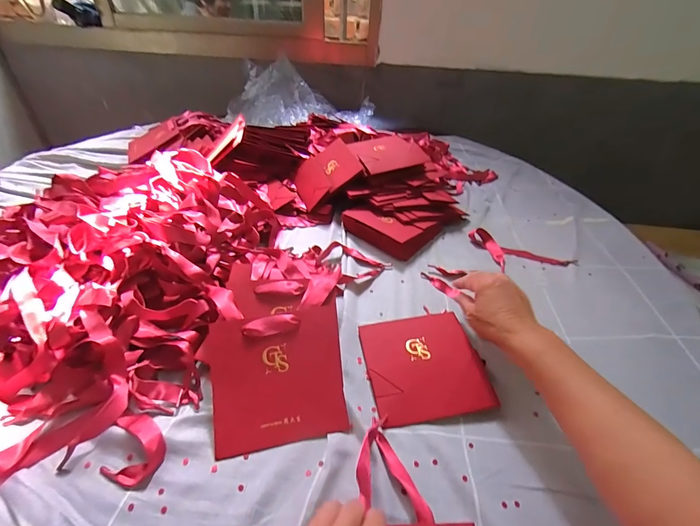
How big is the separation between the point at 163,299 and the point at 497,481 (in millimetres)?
446

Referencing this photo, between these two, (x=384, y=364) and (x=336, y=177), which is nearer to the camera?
(x=384, y=364)

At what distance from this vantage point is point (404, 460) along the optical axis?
353mm

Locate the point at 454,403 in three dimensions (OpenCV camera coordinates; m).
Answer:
(0.122, 0.163, 0.398)

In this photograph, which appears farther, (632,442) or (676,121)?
(676,121)

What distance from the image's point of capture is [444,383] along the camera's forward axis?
41.1 cm

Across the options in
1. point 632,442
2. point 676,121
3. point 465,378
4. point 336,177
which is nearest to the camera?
point 632,442

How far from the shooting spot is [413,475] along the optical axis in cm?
34.3

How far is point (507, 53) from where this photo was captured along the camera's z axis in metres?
1.270

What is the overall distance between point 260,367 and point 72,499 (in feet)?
0.635

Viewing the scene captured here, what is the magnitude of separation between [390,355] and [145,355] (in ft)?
0.970

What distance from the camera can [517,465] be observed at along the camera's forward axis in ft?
1.161

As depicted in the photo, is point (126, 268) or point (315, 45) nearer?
point (126, 268)

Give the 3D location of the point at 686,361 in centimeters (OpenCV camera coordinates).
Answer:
(47.5, 13.9, 48.4)

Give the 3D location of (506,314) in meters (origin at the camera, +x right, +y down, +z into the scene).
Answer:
(0.176, 0.057, 0.386)

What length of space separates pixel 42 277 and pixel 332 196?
47.0 cm

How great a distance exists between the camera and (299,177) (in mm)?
774

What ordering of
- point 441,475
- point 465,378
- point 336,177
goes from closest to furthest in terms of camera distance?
point 441,475
point 465,378
point 336,177

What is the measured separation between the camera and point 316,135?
83.8 centimetres

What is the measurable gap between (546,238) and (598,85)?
0.856 metres

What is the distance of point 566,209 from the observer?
78.5 cm

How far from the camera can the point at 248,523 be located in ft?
1.001

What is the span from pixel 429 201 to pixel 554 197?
1.225 ft
